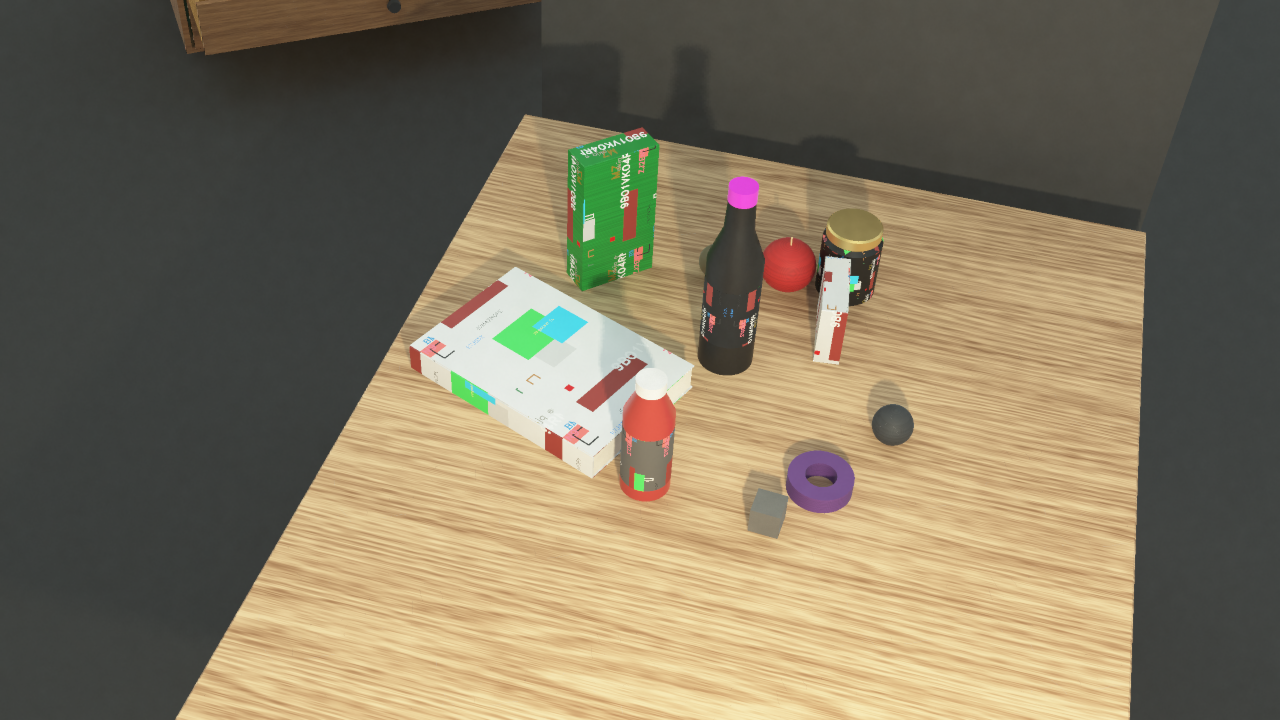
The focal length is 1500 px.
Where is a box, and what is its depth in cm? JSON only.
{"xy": [832, 310], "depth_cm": 158.4}
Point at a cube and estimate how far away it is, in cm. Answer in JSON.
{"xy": [767, 513], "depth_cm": 143.5}
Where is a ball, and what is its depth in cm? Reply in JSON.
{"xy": [892, 424], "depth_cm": 152.0}
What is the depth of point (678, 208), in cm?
182.3
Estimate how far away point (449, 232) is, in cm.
277.3
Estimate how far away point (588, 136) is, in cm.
192.4
